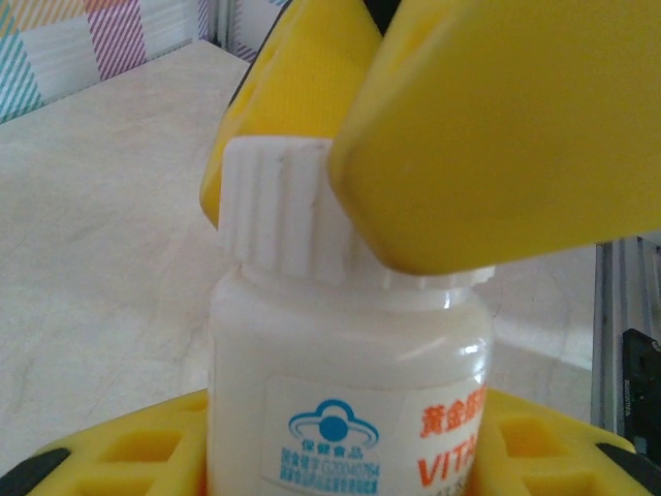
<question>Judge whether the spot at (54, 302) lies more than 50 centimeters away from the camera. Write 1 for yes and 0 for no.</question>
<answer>0</answer>
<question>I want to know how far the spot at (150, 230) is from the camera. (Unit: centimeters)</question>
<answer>41.3</answer>
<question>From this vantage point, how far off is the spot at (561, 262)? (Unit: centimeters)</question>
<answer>53.7</answer>
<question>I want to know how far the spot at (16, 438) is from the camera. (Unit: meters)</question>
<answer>0.278</answer>
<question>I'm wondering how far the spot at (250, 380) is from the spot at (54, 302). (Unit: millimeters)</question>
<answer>365</answer>
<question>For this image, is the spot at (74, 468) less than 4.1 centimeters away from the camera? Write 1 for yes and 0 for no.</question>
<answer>0</answer>
